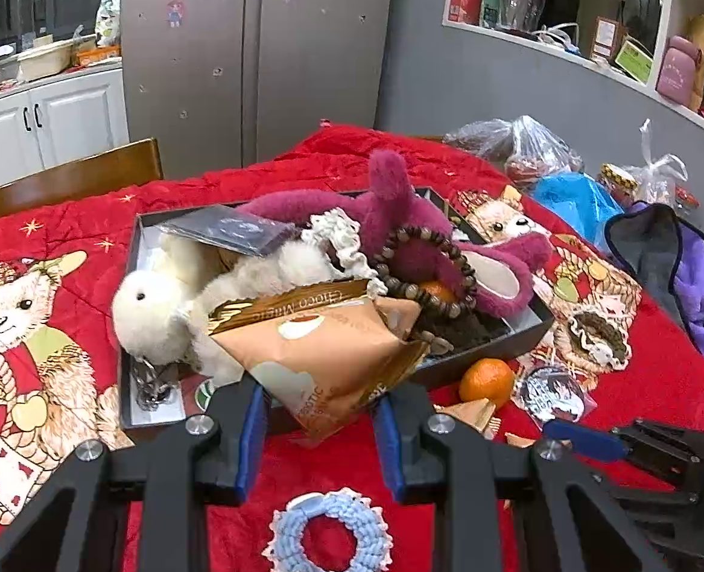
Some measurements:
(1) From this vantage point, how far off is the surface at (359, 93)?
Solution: Approximately 1.208 m.
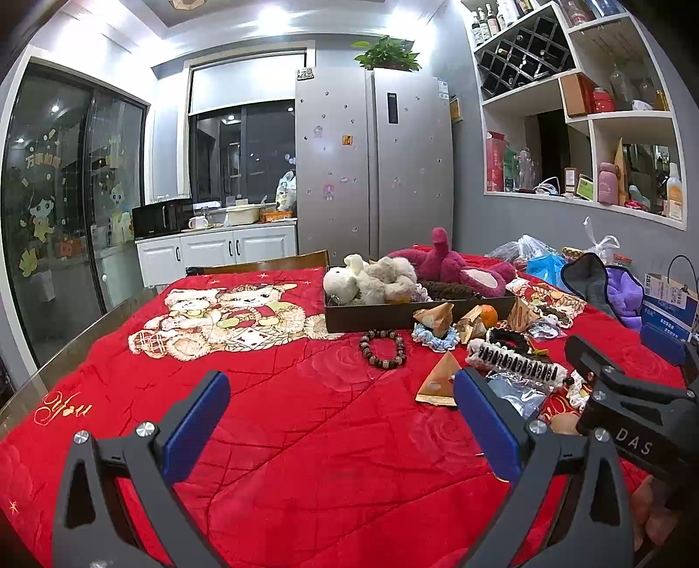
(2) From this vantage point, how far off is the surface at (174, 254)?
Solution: Approximately 1.710 m.
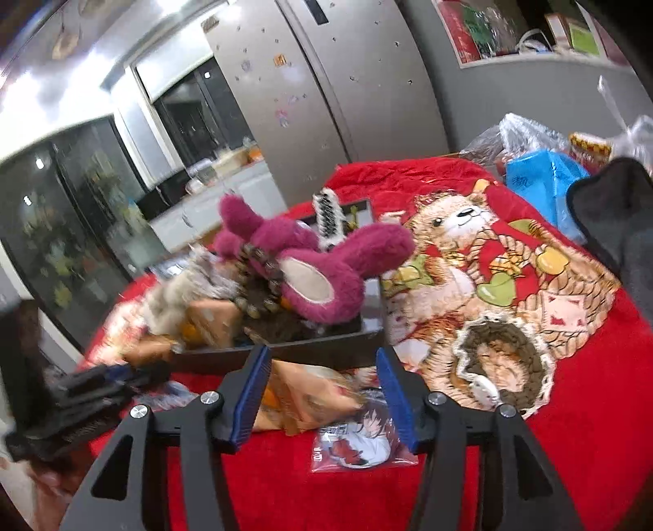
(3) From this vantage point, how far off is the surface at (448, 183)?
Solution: Approximately 0.322 m.
